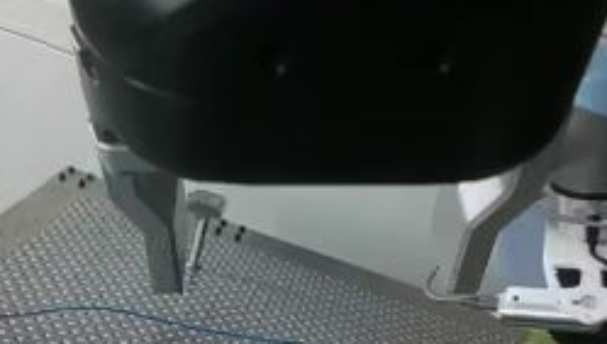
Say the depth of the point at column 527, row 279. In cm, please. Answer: Roughly 119.4 centimetres from the viewpoint.
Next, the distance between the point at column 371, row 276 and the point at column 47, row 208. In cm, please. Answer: Somewhere around 46.1 centimetres.
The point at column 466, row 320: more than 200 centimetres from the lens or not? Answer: No.
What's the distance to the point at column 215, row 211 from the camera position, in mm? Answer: I'd say 867 millimetres.
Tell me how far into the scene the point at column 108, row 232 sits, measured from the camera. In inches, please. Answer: Estimated at 37.8 inches.
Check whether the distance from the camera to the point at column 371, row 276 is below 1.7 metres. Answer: Yes.
